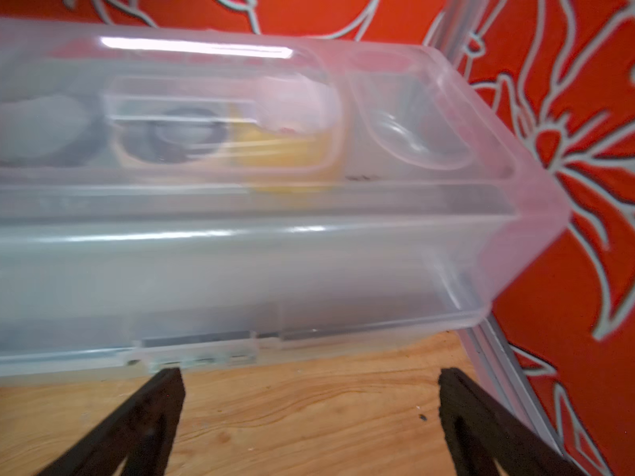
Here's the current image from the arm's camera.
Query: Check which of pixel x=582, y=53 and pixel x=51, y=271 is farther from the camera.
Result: pixel x=582, y=53
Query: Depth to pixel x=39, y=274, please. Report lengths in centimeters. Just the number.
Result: 11.5
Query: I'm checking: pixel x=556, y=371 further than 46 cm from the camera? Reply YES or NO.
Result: NO.
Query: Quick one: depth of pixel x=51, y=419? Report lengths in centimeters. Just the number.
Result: 23.0
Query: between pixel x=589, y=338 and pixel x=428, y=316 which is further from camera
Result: pixel x=589, y=338
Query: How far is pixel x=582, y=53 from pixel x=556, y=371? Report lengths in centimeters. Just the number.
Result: 30.1
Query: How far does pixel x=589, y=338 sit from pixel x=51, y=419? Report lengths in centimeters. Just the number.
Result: 50.2
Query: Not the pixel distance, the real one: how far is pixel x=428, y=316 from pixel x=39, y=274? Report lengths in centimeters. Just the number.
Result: 22.2
